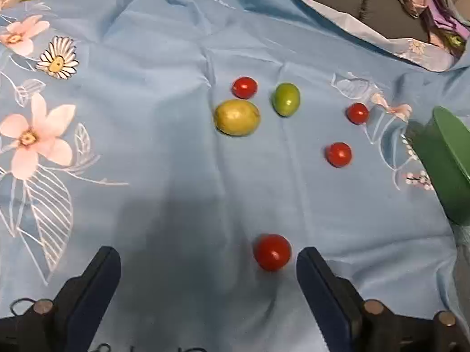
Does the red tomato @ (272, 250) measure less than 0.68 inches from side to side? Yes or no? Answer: no
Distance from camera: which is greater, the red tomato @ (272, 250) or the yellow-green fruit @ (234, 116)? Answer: the yellow-green fruit
